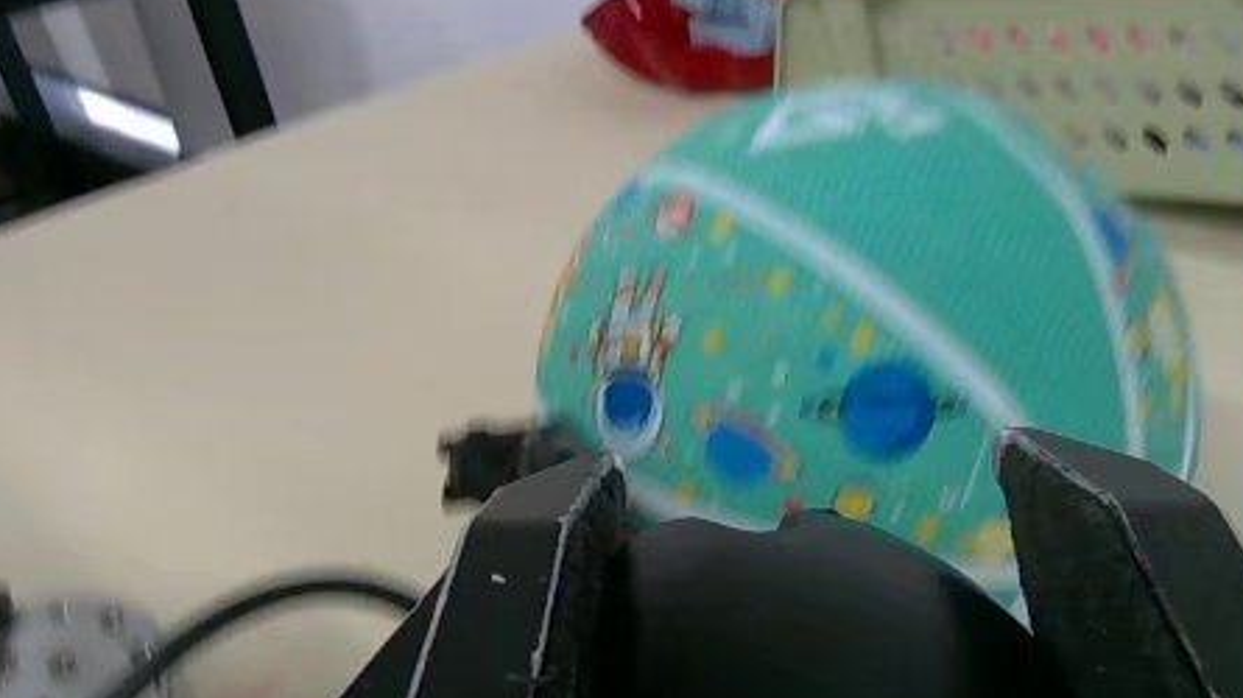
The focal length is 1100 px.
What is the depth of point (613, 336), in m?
0.248
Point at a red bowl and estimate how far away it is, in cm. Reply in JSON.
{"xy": [638, 26], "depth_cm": 79.7}
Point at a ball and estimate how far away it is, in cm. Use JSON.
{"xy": [856, 280], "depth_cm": 22.0}
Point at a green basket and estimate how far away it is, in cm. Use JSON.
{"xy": [1222, 90], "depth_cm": 46.2}
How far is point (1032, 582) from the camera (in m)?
0.088
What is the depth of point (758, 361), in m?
0.226
